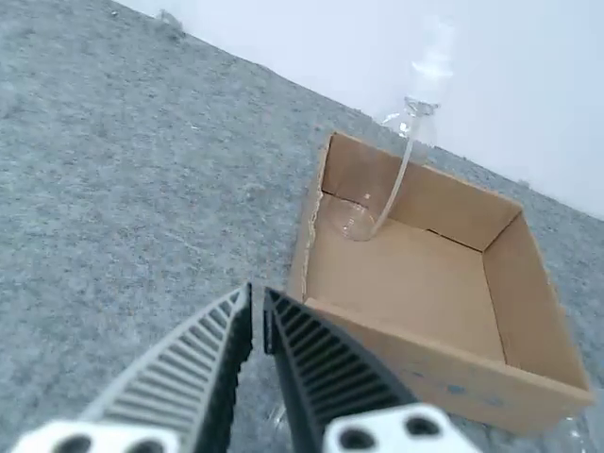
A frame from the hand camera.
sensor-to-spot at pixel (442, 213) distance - 42 cm
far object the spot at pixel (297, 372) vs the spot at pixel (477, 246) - The spot at pixel (477, 246)
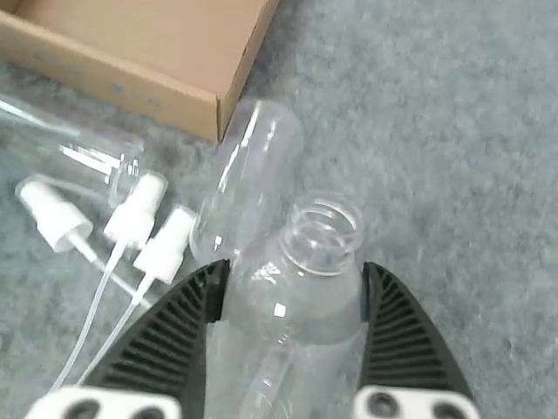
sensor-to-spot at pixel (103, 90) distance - 24 cm
